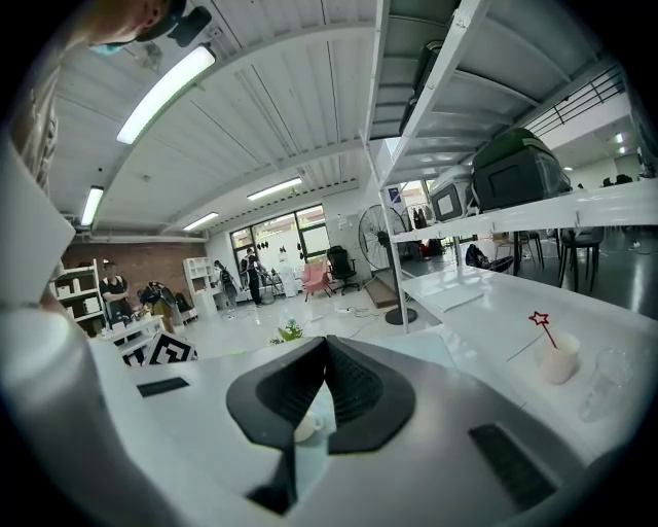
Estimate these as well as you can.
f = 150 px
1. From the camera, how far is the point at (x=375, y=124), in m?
0.895 meters
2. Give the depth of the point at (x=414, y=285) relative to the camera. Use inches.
39.8 inches
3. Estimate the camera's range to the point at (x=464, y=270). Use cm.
98.3 centimeters
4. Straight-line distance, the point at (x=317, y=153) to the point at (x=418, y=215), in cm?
312.8 centimeters
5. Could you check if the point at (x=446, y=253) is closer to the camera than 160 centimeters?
nope
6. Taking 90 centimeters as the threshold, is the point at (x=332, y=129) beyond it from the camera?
yep
